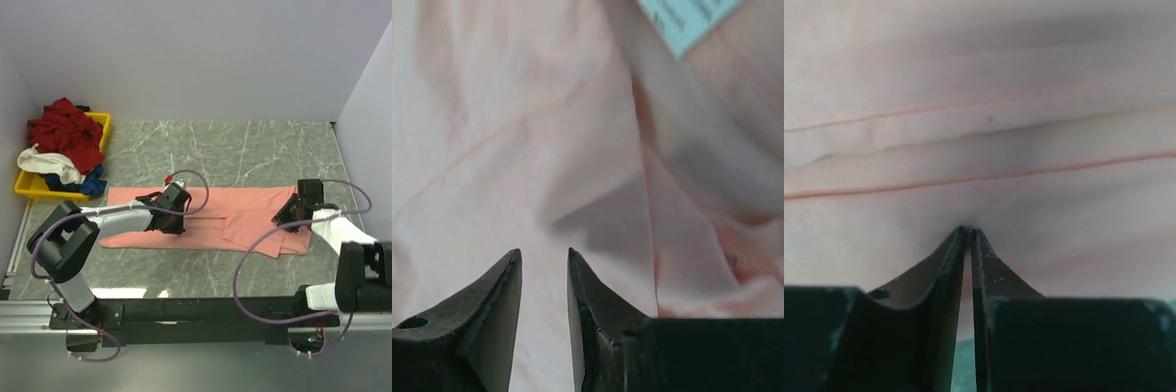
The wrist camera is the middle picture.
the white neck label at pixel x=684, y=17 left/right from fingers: 0.04 meters right
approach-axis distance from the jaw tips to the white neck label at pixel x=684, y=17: 0.03 meters
